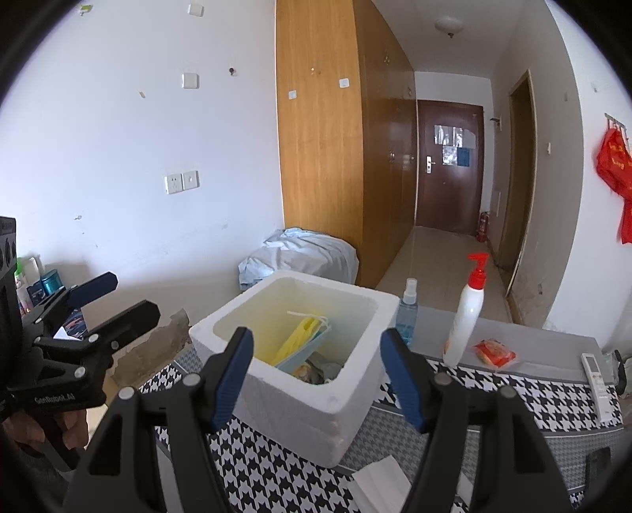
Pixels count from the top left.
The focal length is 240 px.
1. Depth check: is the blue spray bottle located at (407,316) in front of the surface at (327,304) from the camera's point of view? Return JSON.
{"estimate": false}
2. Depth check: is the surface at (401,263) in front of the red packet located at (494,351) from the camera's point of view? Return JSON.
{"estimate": false}
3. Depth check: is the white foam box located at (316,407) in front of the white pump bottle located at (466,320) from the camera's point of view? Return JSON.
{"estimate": true}
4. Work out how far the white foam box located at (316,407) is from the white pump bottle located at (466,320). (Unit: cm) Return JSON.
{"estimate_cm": 27}
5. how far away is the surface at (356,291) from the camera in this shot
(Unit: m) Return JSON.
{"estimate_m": 0.29}
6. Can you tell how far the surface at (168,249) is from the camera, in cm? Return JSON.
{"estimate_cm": 99}
